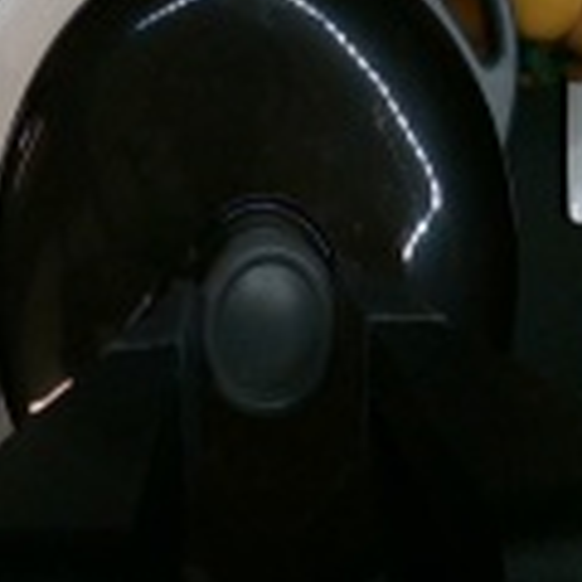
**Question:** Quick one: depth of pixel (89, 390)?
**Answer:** ~9.9 centimeters.

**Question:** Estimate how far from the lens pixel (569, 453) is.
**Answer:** ~8.4 centimeters.

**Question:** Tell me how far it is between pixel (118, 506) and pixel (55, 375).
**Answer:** ~7.2 centimeters.

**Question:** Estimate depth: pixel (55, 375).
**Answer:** ~14.4 centimeters.

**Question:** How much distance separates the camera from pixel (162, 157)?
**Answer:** ~13.9 centimeters.

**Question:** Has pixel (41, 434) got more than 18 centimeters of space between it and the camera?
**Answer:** No.

